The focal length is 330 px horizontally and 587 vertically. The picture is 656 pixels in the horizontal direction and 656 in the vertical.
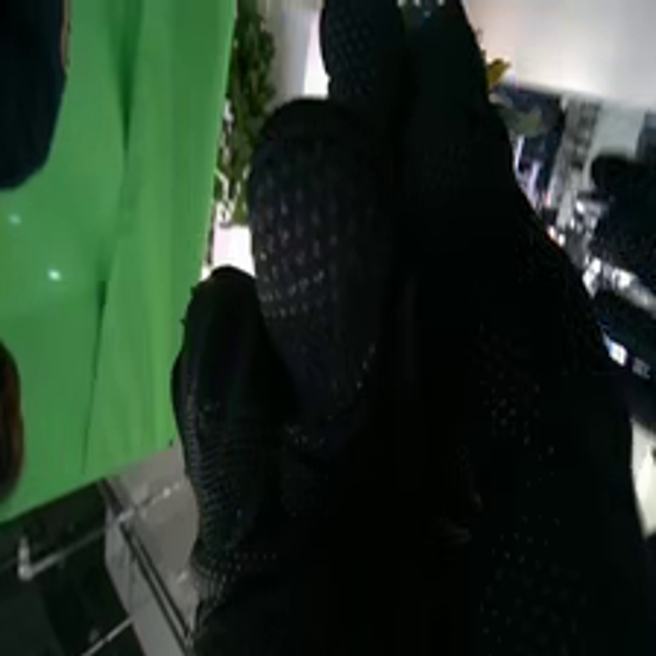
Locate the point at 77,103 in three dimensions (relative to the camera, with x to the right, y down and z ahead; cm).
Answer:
(-57.7, -28.4, 74.6)

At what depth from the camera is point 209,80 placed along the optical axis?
93.1 centimetres

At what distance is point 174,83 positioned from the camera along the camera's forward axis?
2.875ft

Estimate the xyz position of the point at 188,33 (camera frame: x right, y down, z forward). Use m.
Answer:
(-0.375, -0.434, 0.866)

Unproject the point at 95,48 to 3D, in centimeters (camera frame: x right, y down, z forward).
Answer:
(-53.2, -35.2, 73.9)

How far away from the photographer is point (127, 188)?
2.888 feet

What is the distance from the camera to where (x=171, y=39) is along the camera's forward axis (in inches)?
33.17

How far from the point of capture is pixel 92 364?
966 mm

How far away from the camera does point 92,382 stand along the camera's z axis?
3.213 ft

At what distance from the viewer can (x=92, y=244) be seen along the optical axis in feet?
2.831

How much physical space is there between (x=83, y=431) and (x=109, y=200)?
439 millimetres

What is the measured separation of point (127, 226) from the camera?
2.994 feet

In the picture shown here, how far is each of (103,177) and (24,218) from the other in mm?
165

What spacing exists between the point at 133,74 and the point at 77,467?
71.2 centimetres

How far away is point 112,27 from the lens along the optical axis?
0.753 m
